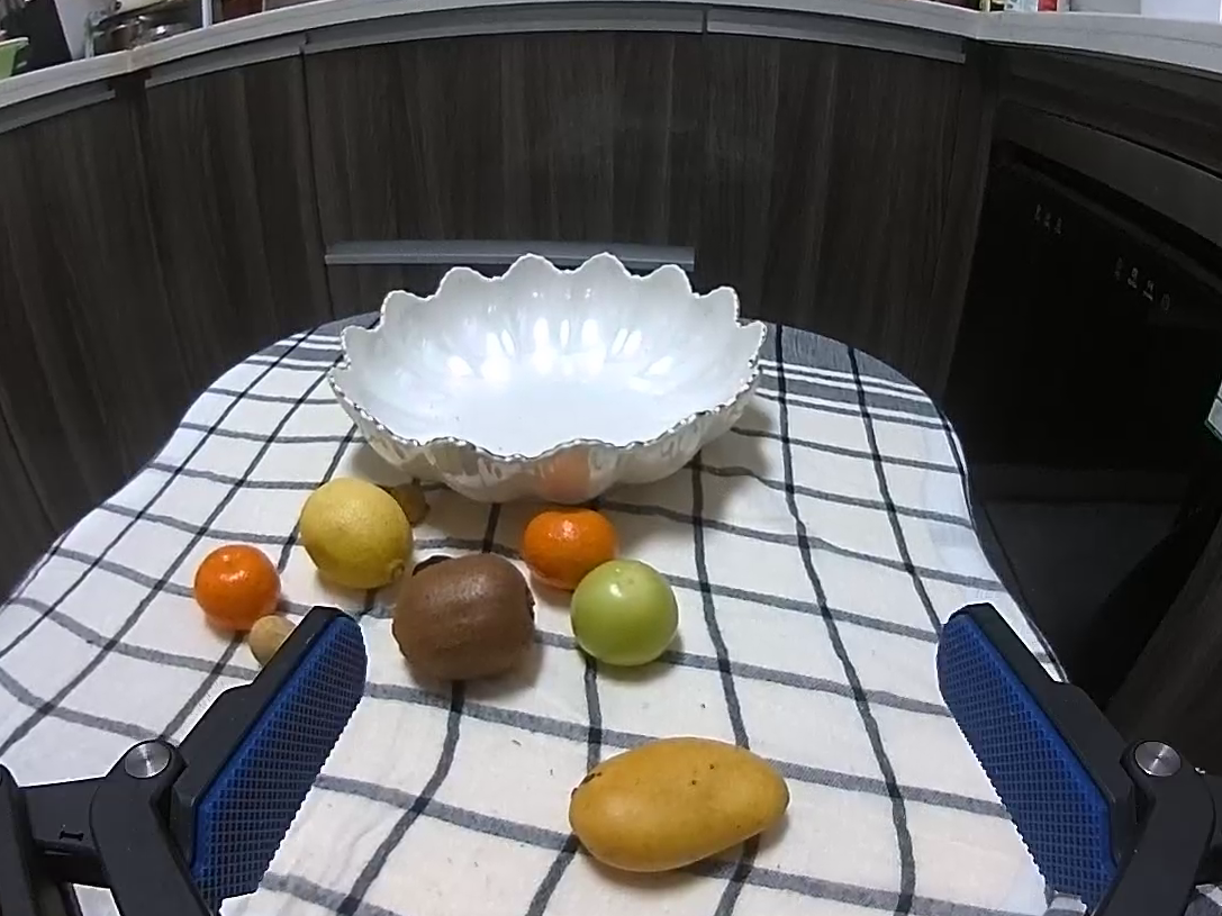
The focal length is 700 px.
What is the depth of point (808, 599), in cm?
33.7
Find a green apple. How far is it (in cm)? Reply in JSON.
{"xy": [625, 610], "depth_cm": 28.4}
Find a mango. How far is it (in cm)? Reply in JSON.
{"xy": [669, 804], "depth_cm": 20.2}
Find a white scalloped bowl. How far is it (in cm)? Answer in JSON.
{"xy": [543, 382], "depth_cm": 52.6}
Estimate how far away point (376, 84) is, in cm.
89.6
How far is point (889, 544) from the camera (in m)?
0.373
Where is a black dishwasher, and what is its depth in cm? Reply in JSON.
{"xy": [1137, 291], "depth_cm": 49.8}
